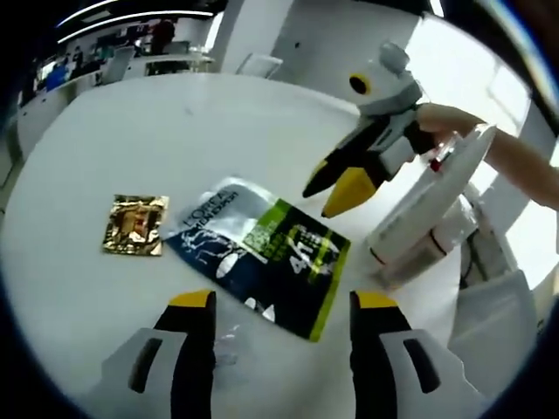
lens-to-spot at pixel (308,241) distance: 18.3 cm
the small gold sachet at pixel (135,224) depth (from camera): 12.7 cm
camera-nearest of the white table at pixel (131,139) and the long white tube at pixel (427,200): the long white tube
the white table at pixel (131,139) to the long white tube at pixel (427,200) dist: 36.8 cm
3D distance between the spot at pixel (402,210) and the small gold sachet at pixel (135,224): 23.7 cm
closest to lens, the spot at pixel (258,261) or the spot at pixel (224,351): the spot at pixel (224,351)
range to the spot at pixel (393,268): 15.5 cm
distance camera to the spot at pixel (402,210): 13.8 cm
